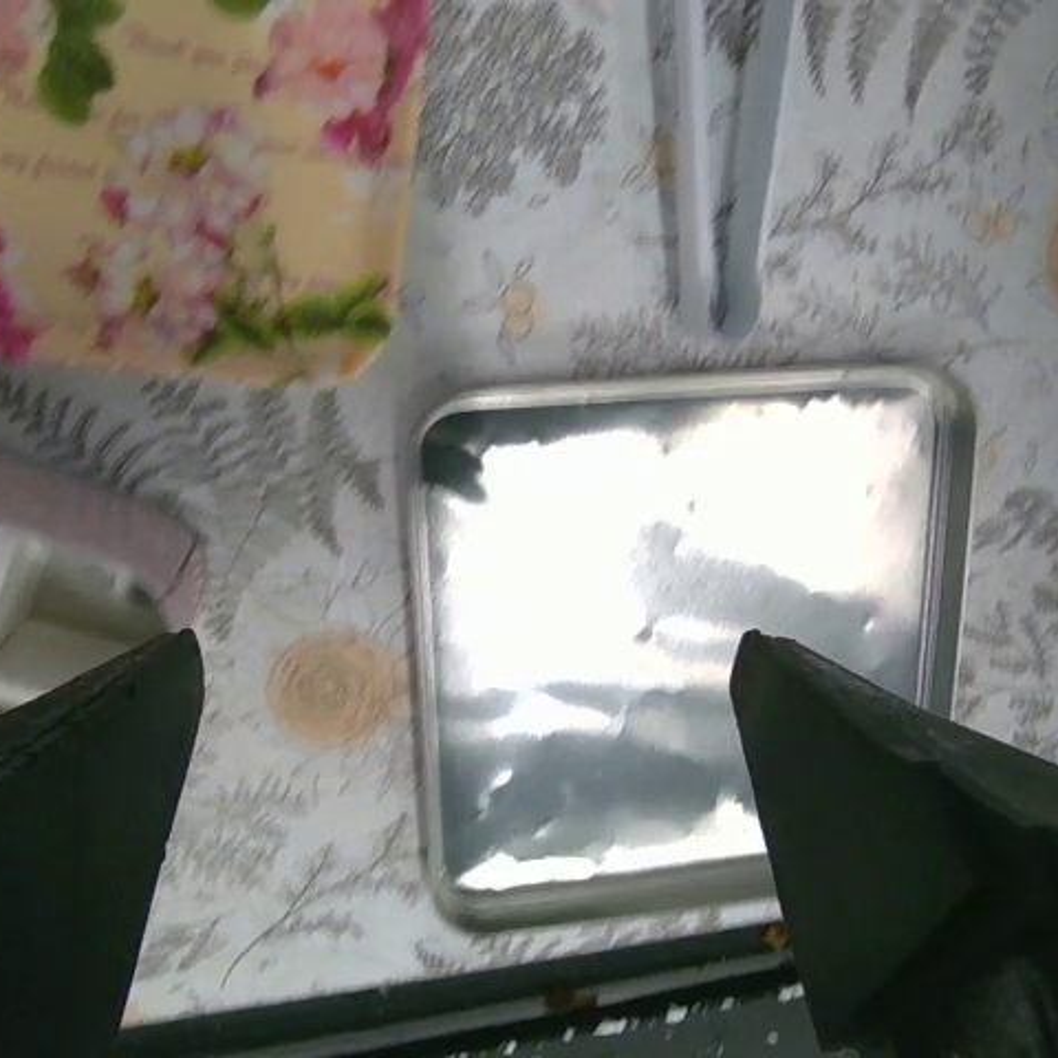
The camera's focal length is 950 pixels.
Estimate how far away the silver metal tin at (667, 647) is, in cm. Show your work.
Actual size ≈ 18.9 cm
Opposite edges: (418, 659), (955, 634)
Apparent size = √((955 - 418)² + (659 - 634)²) = 538 px
Distance from the camera = focal length × actual size / apparent size = 950 × 18.9 / 538 = 33.4 cm
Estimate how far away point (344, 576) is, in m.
0.296
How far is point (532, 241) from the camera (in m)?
0.280
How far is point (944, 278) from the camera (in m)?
0.303
